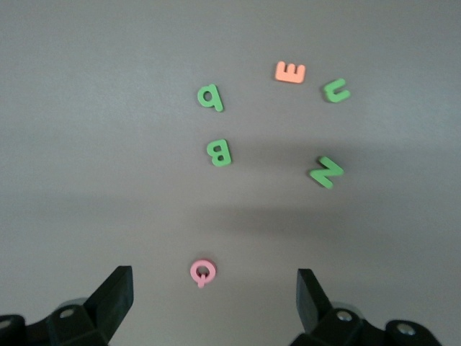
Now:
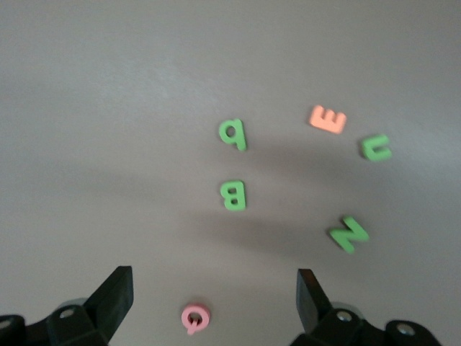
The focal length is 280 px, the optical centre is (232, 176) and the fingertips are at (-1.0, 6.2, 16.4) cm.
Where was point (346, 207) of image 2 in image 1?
[319, 148]
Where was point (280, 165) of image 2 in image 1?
[255, 119]
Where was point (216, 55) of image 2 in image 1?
[185, 32]
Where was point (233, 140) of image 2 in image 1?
[211, 103]
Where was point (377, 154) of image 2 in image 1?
[337, 96]
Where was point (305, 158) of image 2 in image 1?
[276, 109]
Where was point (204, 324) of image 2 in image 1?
[211, 275]
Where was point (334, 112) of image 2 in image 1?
[295, 65]
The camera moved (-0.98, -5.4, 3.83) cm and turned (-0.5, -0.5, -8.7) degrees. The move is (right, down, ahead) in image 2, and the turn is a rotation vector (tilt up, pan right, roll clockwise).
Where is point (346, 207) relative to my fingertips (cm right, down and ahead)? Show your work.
In image 1: (319, 148)
Lens distortion: small
Corrected for the turn = (319, 148) rotated by (0.5, 0.5, 8.7) degrees = (325, 159)
Disparity in y = 159 - 207 = -48 px
Pixels from centre = 159 - 176 = -17 px
Depth = (focal length × move down - pixels from centre × move ahead) / disparity = (280 × (-5.4) - (-17) × 3.83) / (-48) = (-1512 - (-65.11)) / (-48) = -1446.89 / (-48) = 30.1 cm
Right of the camera = (x - centre x) × depth / focal length = (346 - 232) × 30.1 / 280 = 12.3 cm
Down from the camera = (y - centre y) × depth / focal length = (207 - 176) × 30.1 / 280 = 3.3 cm
Offset = (right, down, depth) - fingertips = (12.3, 3.3, 30.1) - (-1.0, 6.2, 16.4) = (13.3, -2.9, 13.7) cm
Would closing now pinch that exact spot? no
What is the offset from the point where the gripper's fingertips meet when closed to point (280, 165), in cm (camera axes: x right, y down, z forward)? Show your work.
In image 1: (255, 119)
Lens distortion: small
Corrected for the turn = (255, 119) rotated by (0.5, 0.5, 8.7) degrees = (266, 121)
Disparity in y = 121 - 165 = -44 px
Pixels from centre = 121 - 176 = -55 px
Depth = (focal length × move down - pixels from centre × move ahead) / disparity = (280 × (-5.4) - (-55) × 3.83) / (-44) = (-1512 - (-210.65)) / (-44) = -1301.35 / (-44) = 29.6 cm
Right of the camera = (x - centre x) × depth / focal length = (280 - 232) × 29.6 / 280 = 5.1 cm
Down from the camera = (y - centre y) × depth / focal length = (165 - 176) × 29.6 / 280 = -1.2 cm
Offset = (right, down, depth) - fingertips = (5.1, -1.2, 29.6) - (-1.0, 6.2, 16.4) = (6.1, -7.4, 13.2) cm
Would closing now pinch that exact spot? no
